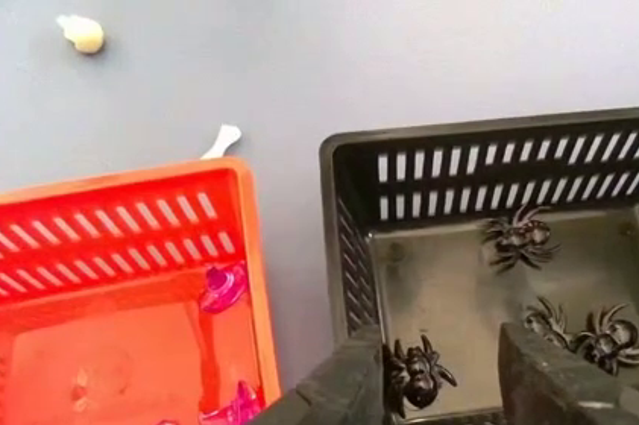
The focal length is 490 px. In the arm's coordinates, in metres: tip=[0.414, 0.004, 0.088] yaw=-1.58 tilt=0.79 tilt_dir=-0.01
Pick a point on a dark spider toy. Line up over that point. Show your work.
Dark spider toy: at (415, 374)
Going straight down, the gripper lands at: (417, 418)
Gap right in the picture ≈ 0.000 m
Gap up in the picture ≈ 0.017 m
Picture right, in the arm's axes = (cos(yaw), sin(yaw)) = (cos(-1.58), sin(-1.58)) = (-0.009, -1.000)
Picture up, in the arm's axes = (-sin(yaw), cos(yaw)) = (1.000, -0.009)
Move = gap right × picture right + gap up × picture up = 0.000 × (-0.009, -1.000) + 0.017 × (1.000, -0.009) = (0.017, 0.000) m
Goal = tip + move = (0.414, 0.004) + (0.017, 0.000) = (0.431, 0.004) m
Distance to move = √(0.017² + 0.000²) = 0.017 m
Already lined up (within 0.02 m)? 0.017 < 0.02, so yes
